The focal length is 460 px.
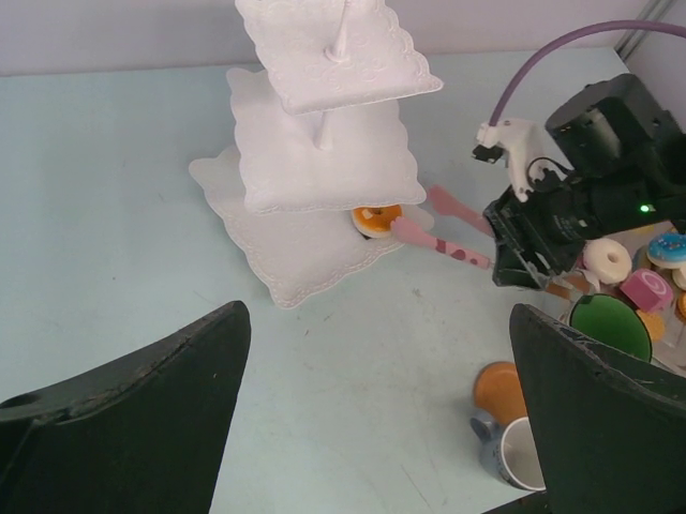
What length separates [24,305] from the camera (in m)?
0.54

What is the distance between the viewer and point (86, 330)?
0.53 m

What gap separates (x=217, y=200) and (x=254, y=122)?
0.456ft

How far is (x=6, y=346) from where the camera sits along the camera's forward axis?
51.6 centimetres

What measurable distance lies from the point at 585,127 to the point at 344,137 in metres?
0.27

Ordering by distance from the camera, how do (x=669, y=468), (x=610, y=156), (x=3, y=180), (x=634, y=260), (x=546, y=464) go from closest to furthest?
1. (x=669, y=468)
2. (x=546, y=464)
3. (x=610, y=156)
4. (x=3, y=180)
5. (x=634, y=260)

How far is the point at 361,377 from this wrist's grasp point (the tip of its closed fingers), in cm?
41.4

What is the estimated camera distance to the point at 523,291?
0.62 meters

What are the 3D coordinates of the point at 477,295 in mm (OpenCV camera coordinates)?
(183, 51, 610)

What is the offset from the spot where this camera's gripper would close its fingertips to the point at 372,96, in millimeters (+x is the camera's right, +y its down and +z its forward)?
(15, -154, 241)

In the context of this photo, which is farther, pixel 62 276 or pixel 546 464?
pixel 62 276

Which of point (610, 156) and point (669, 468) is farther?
point (610, 156)

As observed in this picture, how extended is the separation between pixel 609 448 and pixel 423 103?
74.0 centimetres

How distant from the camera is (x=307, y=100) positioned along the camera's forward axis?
14.88 inches

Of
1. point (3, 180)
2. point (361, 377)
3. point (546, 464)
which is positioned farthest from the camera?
point (3, 180)

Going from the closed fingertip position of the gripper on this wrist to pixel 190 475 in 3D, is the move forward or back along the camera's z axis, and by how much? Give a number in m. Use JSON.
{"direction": "back", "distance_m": 0.043}

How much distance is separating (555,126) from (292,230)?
1.184ft

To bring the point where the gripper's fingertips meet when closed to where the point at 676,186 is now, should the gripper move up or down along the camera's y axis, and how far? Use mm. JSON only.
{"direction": "up", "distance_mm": 67}

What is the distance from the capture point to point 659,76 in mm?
869

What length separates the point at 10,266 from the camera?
21.87 inches

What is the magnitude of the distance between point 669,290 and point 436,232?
334 millimetres

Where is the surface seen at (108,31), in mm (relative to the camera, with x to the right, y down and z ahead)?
(-316, -306, 650)

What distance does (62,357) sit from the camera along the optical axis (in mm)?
517

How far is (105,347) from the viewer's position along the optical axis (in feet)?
1.73

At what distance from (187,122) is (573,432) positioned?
67.7cm

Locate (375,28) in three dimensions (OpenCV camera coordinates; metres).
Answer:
(0.031, -0.215, 0.430)

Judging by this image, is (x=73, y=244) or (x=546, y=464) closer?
(x=546, y=464)
